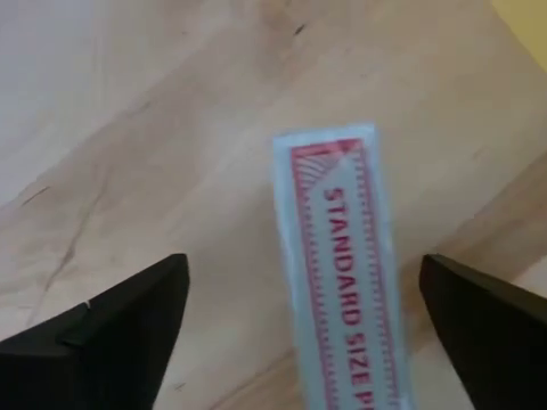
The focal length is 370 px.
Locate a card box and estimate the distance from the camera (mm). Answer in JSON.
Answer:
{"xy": [342, 262], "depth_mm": 127}

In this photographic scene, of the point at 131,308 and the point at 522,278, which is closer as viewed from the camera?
the point at 131,308

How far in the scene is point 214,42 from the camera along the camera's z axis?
0.414 ft

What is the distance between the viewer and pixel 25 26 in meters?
0.128

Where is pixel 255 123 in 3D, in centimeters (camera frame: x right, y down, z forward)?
(-0.6, -2.8, 12.7)

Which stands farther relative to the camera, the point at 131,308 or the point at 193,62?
the point at 193,62

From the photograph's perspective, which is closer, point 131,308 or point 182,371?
point 131,308

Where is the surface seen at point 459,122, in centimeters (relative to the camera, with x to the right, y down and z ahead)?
(6.3, -2.8, 12.5)

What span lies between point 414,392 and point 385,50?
11.9 cm

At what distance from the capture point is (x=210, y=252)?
0.128 meters

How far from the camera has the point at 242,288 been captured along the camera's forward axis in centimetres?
12.9

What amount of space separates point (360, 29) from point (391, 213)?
6.4 cm

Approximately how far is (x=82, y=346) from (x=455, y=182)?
0.388 feet

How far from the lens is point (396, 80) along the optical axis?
4.92 inches

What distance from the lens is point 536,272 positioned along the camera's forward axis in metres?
0.125

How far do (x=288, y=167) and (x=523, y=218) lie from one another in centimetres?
8.2

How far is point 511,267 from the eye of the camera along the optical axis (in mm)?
125

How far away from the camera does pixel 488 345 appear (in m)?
0.078
